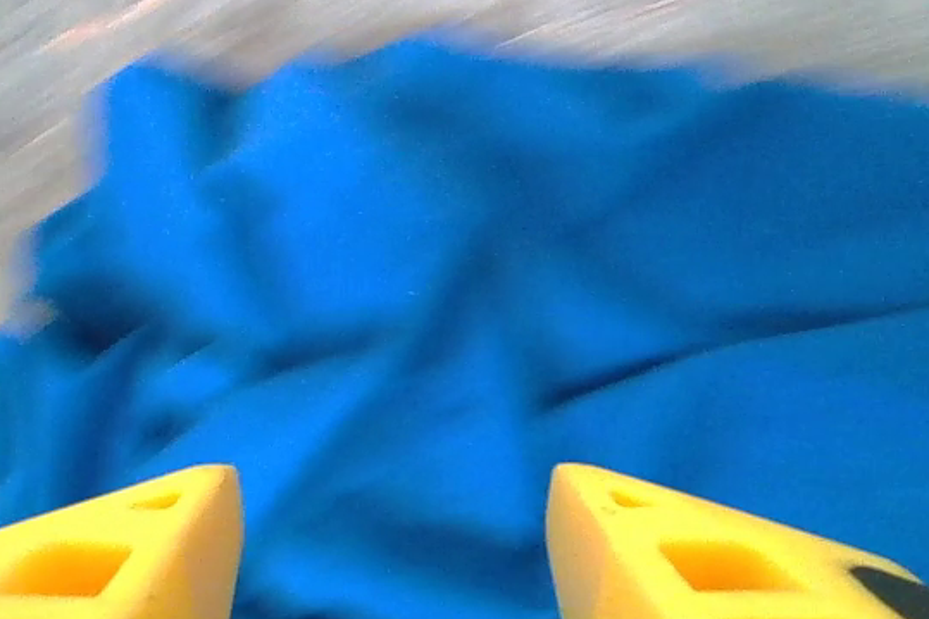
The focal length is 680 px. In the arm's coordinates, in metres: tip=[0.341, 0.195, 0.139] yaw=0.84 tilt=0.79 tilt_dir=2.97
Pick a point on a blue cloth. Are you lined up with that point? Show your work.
Blue cloth: pixel (393, 281)
Where the gripper would land if lowered straight down: (562, 439)
Error right in the picture ~ -0.038 m
Error up in the picture ~ 0.041 m
Picture right, in the arm's axes = (cos(yaw), sin(yaw)) = (cos(0.84), sin(0.84)) = (0.667, 0.745)
Picture up, in the arm's axes = (-sin(yaw), cos(yaw)) = (-0.745, 0.667)
Move = error right * picture right + error up * picture up = -0.038 * (0.667, 0.745) + 0.041 * (-0.745, 0.667) = (-0.056, -0.001) m
Target = tip + move = (0.341, 0.195) + (-0.056, -0.001) = (0.285, 0.194) m
Length of the move = sqrt((-0.056)**2 + (-0.001)**2) = 0.056 m
Lined up (within 0.02 m)? 0.056 >= 0.02, so no
